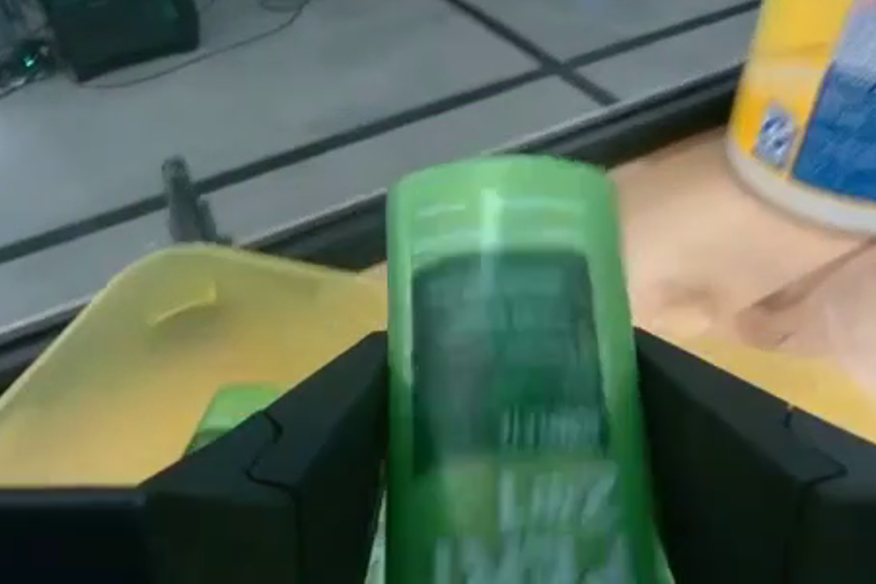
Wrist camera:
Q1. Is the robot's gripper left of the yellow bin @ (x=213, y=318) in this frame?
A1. no

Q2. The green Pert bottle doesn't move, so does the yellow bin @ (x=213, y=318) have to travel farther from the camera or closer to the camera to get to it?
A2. closer

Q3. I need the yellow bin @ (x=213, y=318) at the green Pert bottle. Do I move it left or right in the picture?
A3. right

